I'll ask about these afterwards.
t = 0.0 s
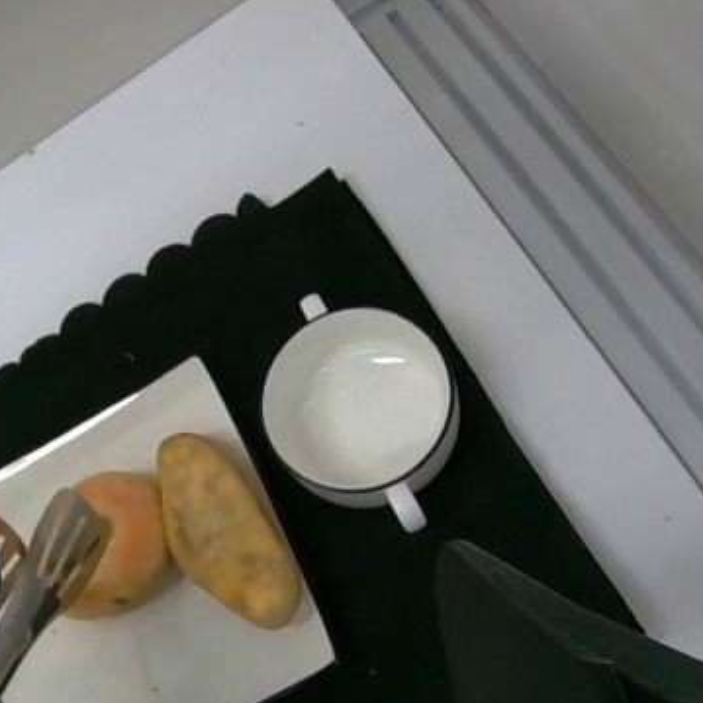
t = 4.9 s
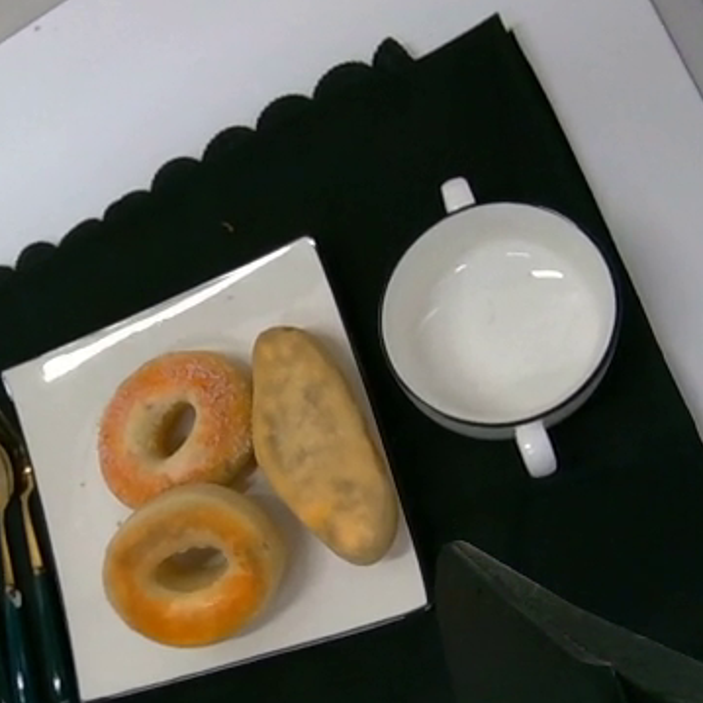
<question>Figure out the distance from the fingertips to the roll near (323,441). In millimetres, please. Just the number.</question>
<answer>232</answer>
